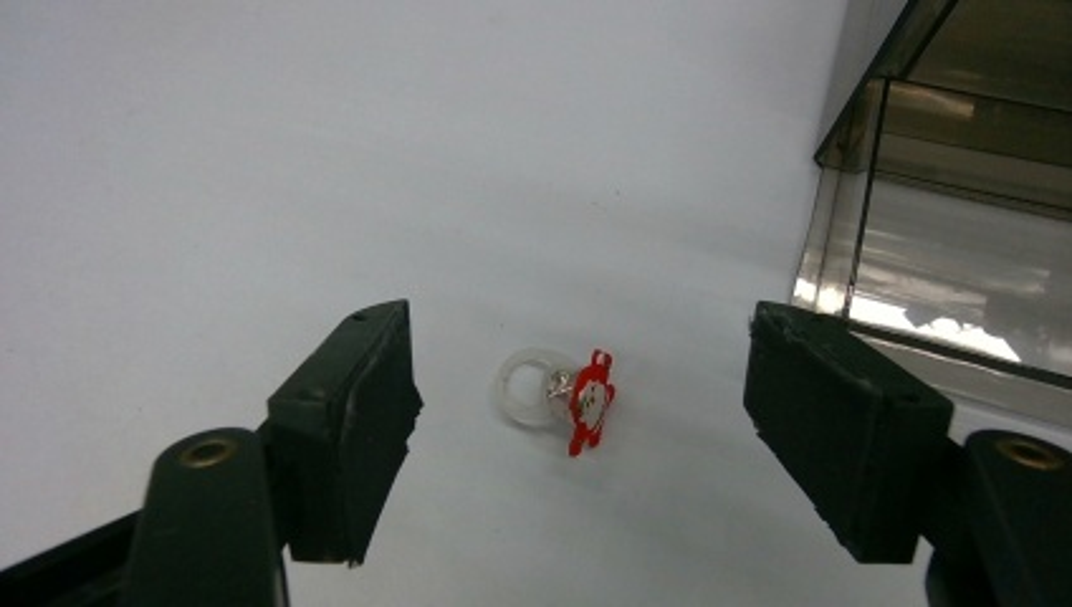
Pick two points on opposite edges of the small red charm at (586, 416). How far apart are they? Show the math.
Actual size: about 2.8 cm
Edge pixels: (575, 457), (604, 352)
Size in the image = sqrt((604 - 575)^2 + (457 - 352)^2) = 109 px
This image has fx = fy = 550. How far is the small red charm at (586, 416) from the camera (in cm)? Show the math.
Depth = focal length * actual size / size in the image = 550 * 2.8 / 109 = 14.1 cm
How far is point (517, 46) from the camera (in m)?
0.214
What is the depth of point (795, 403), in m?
0.086
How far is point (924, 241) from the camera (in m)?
0.166
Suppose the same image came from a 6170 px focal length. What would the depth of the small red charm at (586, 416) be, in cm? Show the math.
Depth = focal length * actual size / size in the image = 6170 * 2.8 / 109 = 158.5 cm
